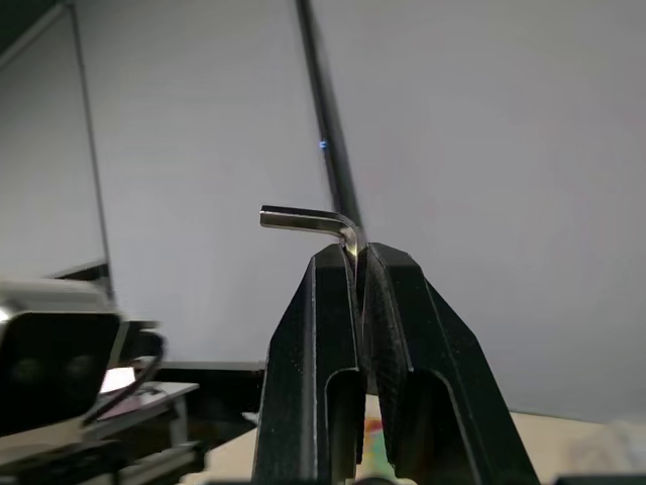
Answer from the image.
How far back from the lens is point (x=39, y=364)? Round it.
The image puts point (x=39, y=364) at a depth of 5 inches.
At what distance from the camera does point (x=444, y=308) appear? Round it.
The estimated depth of point (x=444, y=308) from the camera is 3 inches.
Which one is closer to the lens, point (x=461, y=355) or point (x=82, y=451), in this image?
In this photo, of point (x=461, y=355) and point (x=82, y=451), the one closer to the camera is point (x=461, y=355).
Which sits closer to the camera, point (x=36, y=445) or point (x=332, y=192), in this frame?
For point (x=36, y=445) versus point (x=332, y=192), closer to the camera is point (x=36, y=445).
